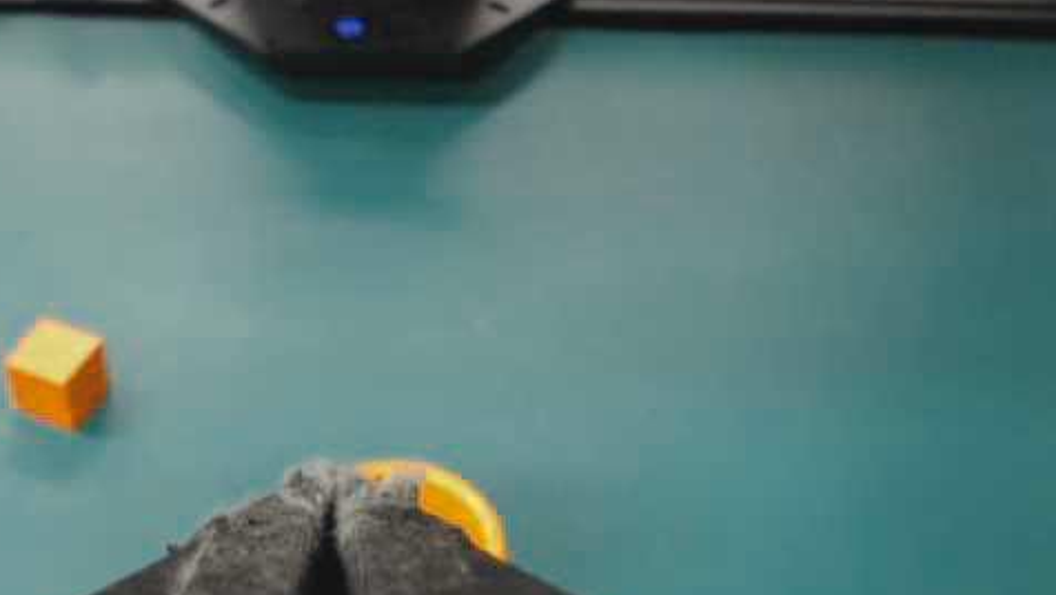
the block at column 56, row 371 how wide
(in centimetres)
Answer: 3.8 centimetres, roughly.
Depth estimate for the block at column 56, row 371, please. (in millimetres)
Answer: Somewhere near 489 millimetres.
